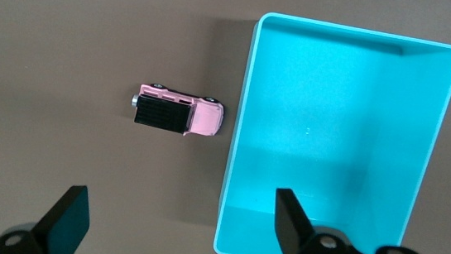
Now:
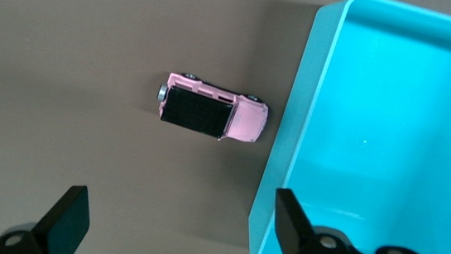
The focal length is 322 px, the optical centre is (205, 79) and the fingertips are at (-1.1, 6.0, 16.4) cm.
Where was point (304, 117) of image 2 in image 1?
[241, 111]
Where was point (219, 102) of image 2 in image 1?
[180, 104]
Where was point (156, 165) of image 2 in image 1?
[136, 160]
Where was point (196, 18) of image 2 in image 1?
[158, 39]
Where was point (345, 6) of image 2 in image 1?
[259, 24]
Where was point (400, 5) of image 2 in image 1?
[302, 19]
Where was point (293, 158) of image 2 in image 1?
[235, 146]
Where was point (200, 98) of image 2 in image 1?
[164, 102]
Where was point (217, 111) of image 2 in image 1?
[178, 112]
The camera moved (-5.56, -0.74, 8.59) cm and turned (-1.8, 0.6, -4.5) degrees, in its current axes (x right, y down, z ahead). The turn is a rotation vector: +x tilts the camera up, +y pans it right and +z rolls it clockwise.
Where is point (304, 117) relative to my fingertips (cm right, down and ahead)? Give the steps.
Same point in image 1: (241, 111)
Lens distortion: small
With the camera's turn undone = (241, 111) rotated by (1.8, -0.6, 4.5) degrees = (235, 103)
Shift in x = 235 − 304 = -69 px
Pixels from centre = 235 − 205 = 30 px
Depth = (focal length × move right − pixels from centre × move ahead) / shift = (322 × (-5.56) − 30 × 8.59) / (-69) = (-1790.32 − 257.7) / (-69) = -2048.02 / (-69) = 29.7 cm
Right of the camera = (x − centre x) × depth / focal length = (304 − 205) × 29.7 / 322 = 9.1 cm
Down from the camera = (y − centre y) × depth / focal length = (117 − 79) × 29.7 / 322 = 3.5 cm
Offset = (right, down, depth) − fingertips = (9.1, 3.5, 29.7) − (-1.1, 6.0, 16.4) = (10.2, -2.5, 13.3) cm
Between the fingers? no
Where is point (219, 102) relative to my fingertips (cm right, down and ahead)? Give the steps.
Same point in image 1: (180, 104)
Lens distortion: small
With the camera's turn undone = (180, 104) rotated by (1.8, -0.6, 4.5) degrees = (175, 92)
Shift in x = 175 − 219 = -44 px
Pixels from centre = 175 − 205 = -30 px
Depth = (focal length × move right − pixels from centre × move ahead) / shift = (322 × (-5.56) − (-30) × 8.59) / (-44) = (-1790.32 − (-257.7)) / (-44) = -1532.62 / (-44) = 34.8 cm
Right of the camera = (x − centre x) × depth / focal length = (219 − 205) × 34.8 / 322 = 1.5 cm
Down from the camera = (y − centre y) × depth / focal length = (102 − 79) × 34.8 / 322 = 2.5 cm
Offset = (right, down, depth) − fingertips = (1.5, 2.5, 34.8) − (-1.1, 6.0, 16.4) = (2.6, -3.5, 18.4) cm
Between the fingers? no
